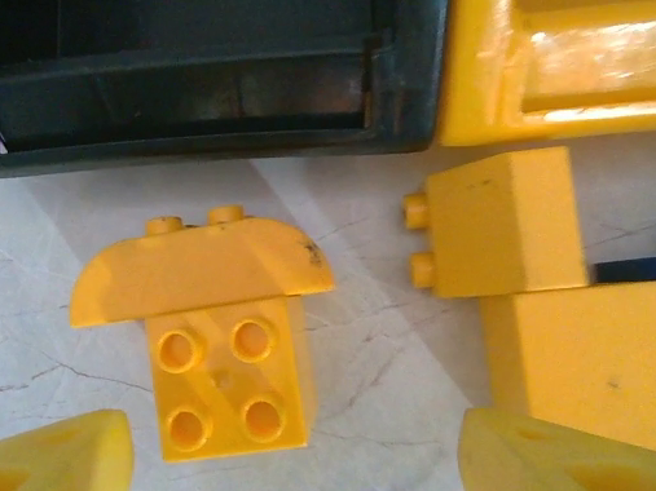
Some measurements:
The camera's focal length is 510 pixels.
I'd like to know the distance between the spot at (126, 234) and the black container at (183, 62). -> It's about 6.3 cm.
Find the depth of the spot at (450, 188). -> It's 12.8 cm away.
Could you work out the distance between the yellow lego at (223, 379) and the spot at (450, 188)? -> About 7.1 cm, straight-line.
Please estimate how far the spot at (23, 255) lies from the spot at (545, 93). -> I get 14.9 cm.
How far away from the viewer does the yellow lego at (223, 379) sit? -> Maybe 10.6 cm.
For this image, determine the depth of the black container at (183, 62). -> The camera is 10.7 cm from the black container at (183, 62).
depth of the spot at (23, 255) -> Close to 15.0 cm.
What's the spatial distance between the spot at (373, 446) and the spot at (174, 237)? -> That's roughly 7.9 cm.
